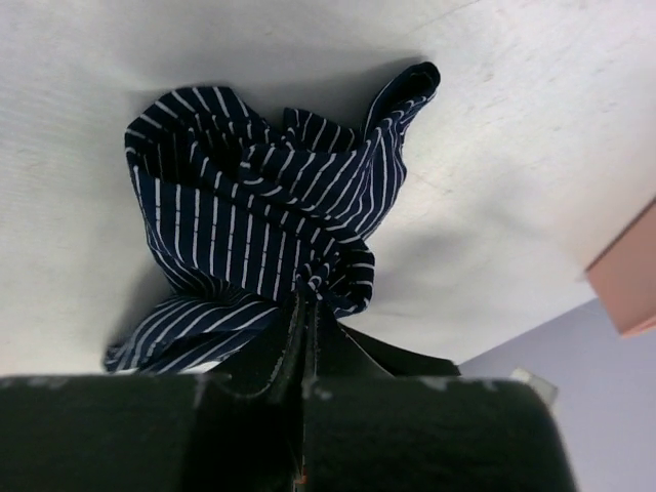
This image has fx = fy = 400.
Prompt: For my depth test, please say which of point [500, 86] and point [591, 268] is the farther object. Answer in JSON.
Response: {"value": "point [591, 268]"}

Prompt: Give me the range from the camera to point [159, 62]. Report lengths in centimetres. Answer in JSON.
Response: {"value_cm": 12.7}

Prompt: Between point [462, 443] and point [518, 232], how much farther out is the latter? Report lengths in centimetres. Answer in JSON.
Response: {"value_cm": 29.7}

Prompt: How far away does point [647, 209] sit from the point where this was shot? Report lengths in centimetres. Answer in JSON.
Response: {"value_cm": 36.6}

Prompt: Quick one: depth of point [345, 159]? Report lengths in centimetres. Answer in JSON.
Response: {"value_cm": 15.7}

Prompt: Tell me the distance between point [647, 209] and point [159, 62]. Report lengths in centimetres. Answer in JSON.
Response: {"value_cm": 42.3}

Prompt: Calculate the distance from point [462, 443] to point [518, 232]. Report lengths in centimetres. Answer in JSON.
Response: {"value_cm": 33.2}

